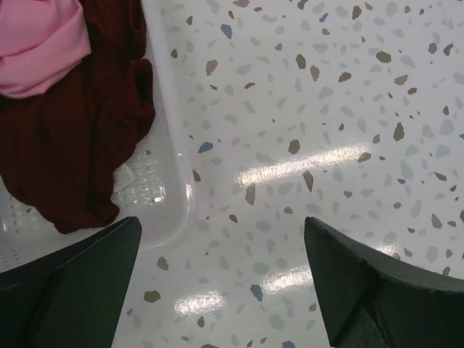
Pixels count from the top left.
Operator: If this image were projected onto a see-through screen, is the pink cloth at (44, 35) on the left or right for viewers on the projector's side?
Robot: left
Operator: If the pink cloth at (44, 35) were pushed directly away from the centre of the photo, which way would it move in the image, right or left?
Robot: left
